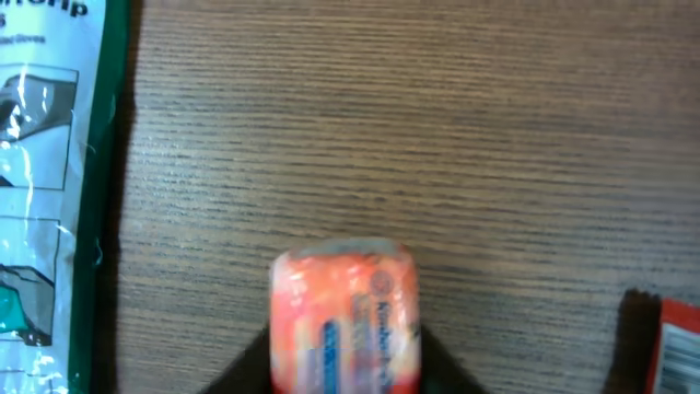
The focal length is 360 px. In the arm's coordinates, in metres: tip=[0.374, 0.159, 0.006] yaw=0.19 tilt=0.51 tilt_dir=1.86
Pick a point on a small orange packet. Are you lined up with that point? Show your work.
Small orange packet: pixel (345, 312)
Spot straight below the gripper: (345, 326)
Gap right in the image: about 0.002 m
Gap up in the image: about 0.012 m
Image right, in the arm's axes = (cos(yaw), sin(yaw)) = (cos(0.19), sin(0.19)) = (0.982, 0.189)
Image up, in the arm's axes = (-sin(yaw), cos(yaw)) = (-0.189, 0.982)
Move = gap right * image right + gap up * image up = 0.002 * (0.982, 0.189) + 0.012 * (-0.189, 0.982) = (0.000, 0.012) m
Target = tip + move = (0.374, 0.159) + (0.000, 0.012) = (0.374, 0.171) m
Length of the move = sqrt(0.000^2 + 0.012^2) = 0.012 m
Lined up (within 0.02 m)? 0.012 < 0.02, so yes
